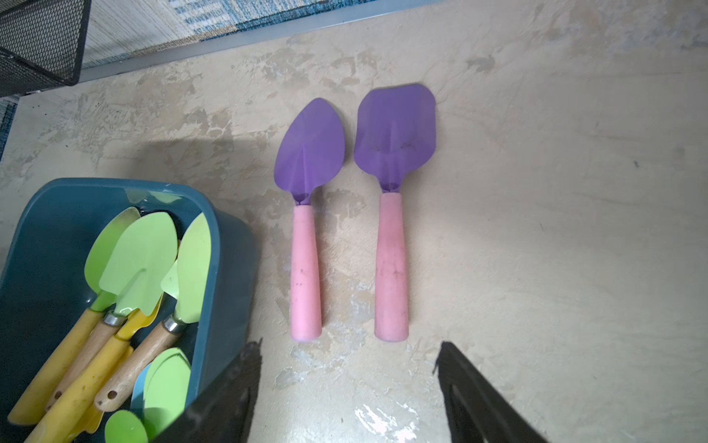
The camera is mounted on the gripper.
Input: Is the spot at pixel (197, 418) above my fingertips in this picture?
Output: no
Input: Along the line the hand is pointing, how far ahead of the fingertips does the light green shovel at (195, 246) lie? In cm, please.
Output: approx. 14 centimetres
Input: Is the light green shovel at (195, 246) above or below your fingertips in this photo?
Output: above
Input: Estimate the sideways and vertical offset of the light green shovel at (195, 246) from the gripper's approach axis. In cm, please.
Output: left: 15 centimetres, down: 4 centimetres
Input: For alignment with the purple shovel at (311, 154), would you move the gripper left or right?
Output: left
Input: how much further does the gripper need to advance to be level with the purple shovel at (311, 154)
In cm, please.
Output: approx. 16 centimetres
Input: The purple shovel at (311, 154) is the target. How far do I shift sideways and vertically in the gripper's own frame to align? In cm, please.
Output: left: 4 centimetres, up: 4 centimetres
